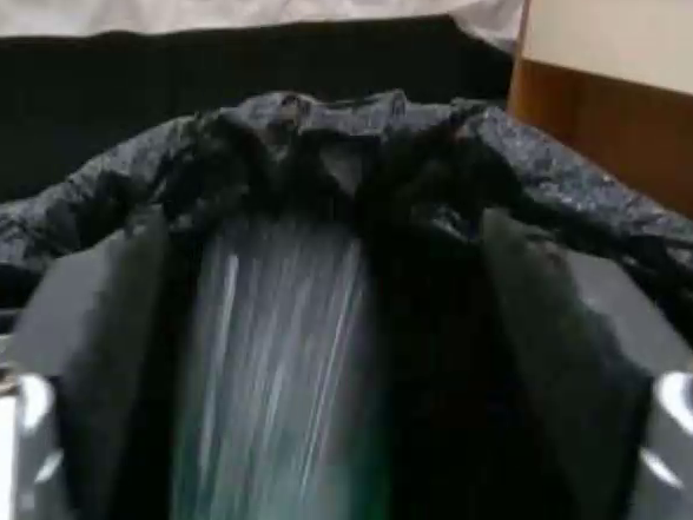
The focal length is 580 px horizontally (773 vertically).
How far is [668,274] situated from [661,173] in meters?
1.237

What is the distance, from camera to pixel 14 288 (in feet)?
0.522

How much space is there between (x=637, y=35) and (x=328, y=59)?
512 mm

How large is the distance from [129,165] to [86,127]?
495 mm

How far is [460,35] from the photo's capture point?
109.5 cm

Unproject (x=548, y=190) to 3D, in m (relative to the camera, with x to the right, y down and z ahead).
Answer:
(0.061, -0.016, 0.184)

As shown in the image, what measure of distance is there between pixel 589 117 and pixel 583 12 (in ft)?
1.162

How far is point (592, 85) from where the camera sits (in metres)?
1.325

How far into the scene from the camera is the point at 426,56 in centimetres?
103.1

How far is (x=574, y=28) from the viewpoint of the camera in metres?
1.037

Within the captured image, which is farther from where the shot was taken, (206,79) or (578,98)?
(578,98)

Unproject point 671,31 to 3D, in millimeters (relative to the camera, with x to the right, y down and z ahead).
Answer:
(499, -267, 944)

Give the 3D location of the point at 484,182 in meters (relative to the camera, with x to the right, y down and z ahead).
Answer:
(0.044, -0.019, 0.190)

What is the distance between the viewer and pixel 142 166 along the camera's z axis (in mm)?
177

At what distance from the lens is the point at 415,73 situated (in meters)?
1.021

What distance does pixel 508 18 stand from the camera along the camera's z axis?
3.810 feet

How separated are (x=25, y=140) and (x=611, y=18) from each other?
90.7 cm

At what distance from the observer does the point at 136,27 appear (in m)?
0.580

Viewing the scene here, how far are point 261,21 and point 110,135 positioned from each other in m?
0.214
